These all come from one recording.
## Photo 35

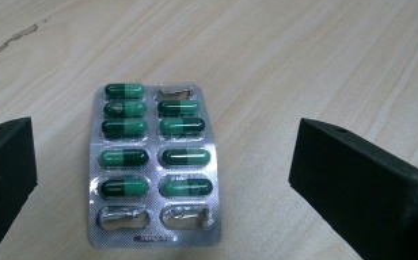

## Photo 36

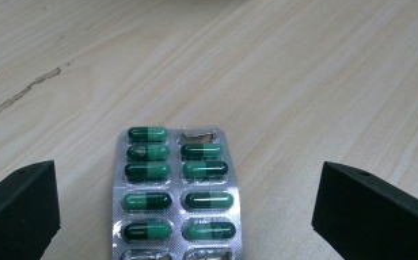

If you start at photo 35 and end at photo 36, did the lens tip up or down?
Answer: up
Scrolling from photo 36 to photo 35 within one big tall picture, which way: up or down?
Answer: down
